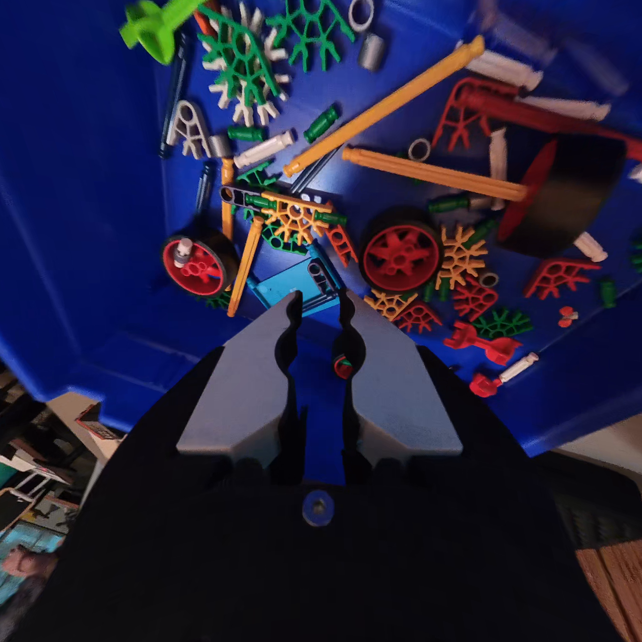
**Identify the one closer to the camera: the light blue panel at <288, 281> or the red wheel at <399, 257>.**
red wheel

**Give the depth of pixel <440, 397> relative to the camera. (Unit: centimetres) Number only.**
7.5

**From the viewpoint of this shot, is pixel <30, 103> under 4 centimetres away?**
No

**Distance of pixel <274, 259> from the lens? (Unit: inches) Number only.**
7.0

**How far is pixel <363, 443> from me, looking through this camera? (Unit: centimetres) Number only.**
7.1

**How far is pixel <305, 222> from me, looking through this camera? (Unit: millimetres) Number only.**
154

